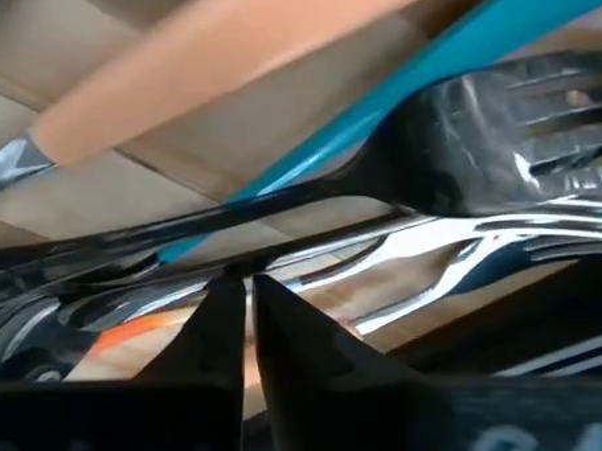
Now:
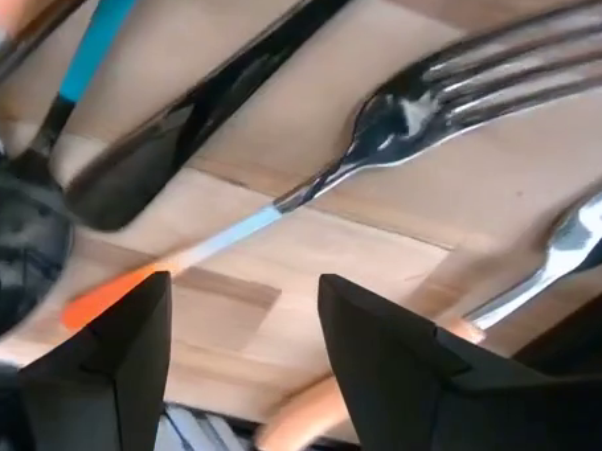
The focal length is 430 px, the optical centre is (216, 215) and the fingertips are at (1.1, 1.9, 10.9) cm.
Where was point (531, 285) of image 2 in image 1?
[414, 301]
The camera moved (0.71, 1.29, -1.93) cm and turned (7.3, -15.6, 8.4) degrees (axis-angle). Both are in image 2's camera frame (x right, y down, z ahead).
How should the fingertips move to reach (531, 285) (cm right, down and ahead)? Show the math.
Match in image 1: (414, 301)
Lens distortion: small
With the camera's turn undone = (414, 301) rotated by (-7.3, 15.6, -8.4) degrees = (610, 336)
Shift in x = 610 - 531 = 79 px
Pixels from centre = 610 - 216 = 394 px
Depth = (focal length * move right - pixels from centre * move ahead) / shift = (430 * 0.71 - 394 * (-1.93)) / 79 = (305.3 - (-760.42)) / 79 = 1065.72 / 79 = 13.5 cm
Right of the camera = (x - centre x) * depth / focal length = (531 - 216) * 13.5 / 430 = 9.9 cm
Down from the camera = (y - centre y) * depth / focal length = (285 - 215) * 13.5 / 430 = 2.2 cm
Offset = (right, down, depth) - fingertips = (9.9, 2.2, 13.5) - (1.1, 1.9, 10.9) = (8.8, 0.3, 2.6) cm
If I closed now, would that point be between the fingertips? no
